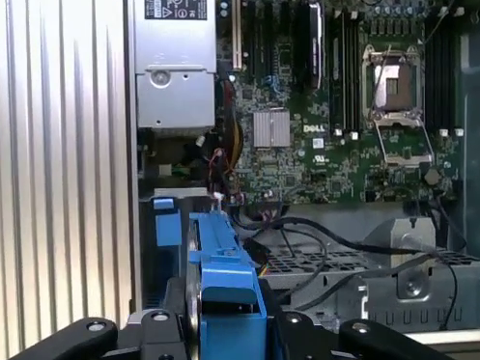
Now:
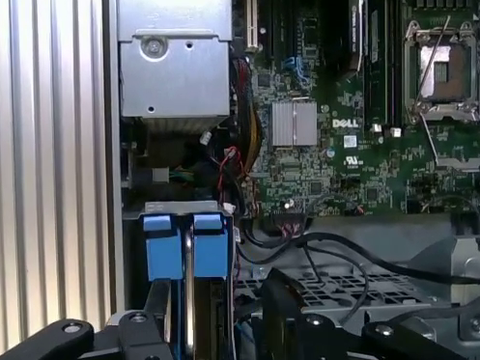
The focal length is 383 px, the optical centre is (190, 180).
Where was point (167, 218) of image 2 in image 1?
[171, 200]
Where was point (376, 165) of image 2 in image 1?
[339, 162]
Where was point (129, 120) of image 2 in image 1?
[143, 129]
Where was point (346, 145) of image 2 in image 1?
[314, 146]
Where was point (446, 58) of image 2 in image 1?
[396, 75]
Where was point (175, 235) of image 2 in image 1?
[176, 212]
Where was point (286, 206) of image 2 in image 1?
[265, 195]
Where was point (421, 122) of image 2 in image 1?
[375, 127]
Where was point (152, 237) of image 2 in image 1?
[159, 214]
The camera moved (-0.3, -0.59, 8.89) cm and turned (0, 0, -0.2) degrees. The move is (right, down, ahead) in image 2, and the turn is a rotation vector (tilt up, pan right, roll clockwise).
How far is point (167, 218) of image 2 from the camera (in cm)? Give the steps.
Same point in image 1: (171, 200)
Lens distortion: small
Corrected for the turn = (171, 200) rotated by (0, 0, 0.2) degrees = (171, 200)
Disparity in y = 200 - 218 = -18 px
Pixels from centre = 200 - 180 = 20 px
Depth = (focal length * move down - pixels from centre * move ahead) / disparity = (383 * (-0.59) - 20 * 8.89) / (-18) = (-225.97 - 177.8) / (-18) = -403.77 / (-18) = 22.4 cm
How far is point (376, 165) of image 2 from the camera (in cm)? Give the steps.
Same point in image 1: (339, 162)
Lens distortion: small
Corrected for the turn = (339, 162) rotated by (0, 0, 0.2) degrees = (339, 163)
Disparity in x = 339 - 376 = -37 px
Pixels from centre = 339 - 190 = 149 px
Depth = (focal length * move right - pixels from centre * move ahead) / disparity = (383 * (-0.3) - 149 * 8.89) / (-37) = (-114.9 - 1324.61) / (-37) = -1439.51 / (-37) = 38.9 cm
